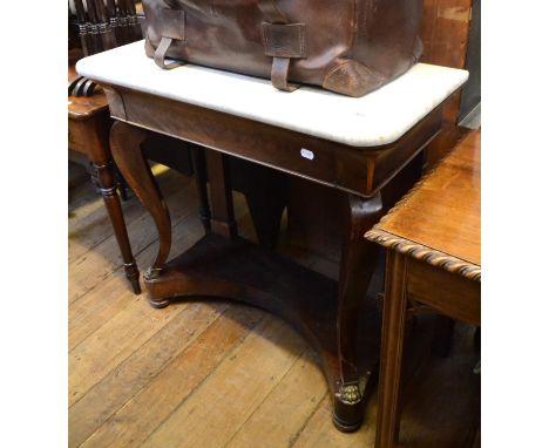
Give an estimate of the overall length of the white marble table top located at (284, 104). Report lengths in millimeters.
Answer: 860 mm
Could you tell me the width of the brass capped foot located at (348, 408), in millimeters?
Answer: 86 mm
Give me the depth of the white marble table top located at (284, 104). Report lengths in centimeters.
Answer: 193.0 cm
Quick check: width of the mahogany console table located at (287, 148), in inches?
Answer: 38.4 in
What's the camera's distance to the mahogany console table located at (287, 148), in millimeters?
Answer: 1970 mm
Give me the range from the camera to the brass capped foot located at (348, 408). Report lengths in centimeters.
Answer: 235.5 cm
